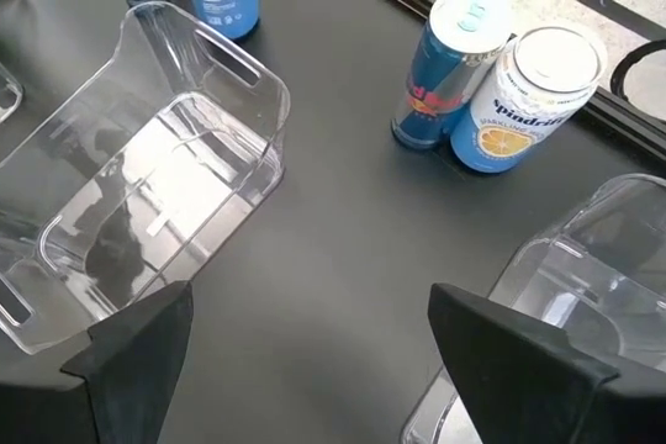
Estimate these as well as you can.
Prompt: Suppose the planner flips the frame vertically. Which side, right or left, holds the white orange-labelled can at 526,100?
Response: right

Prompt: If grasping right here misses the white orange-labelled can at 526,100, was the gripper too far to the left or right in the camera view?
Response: left

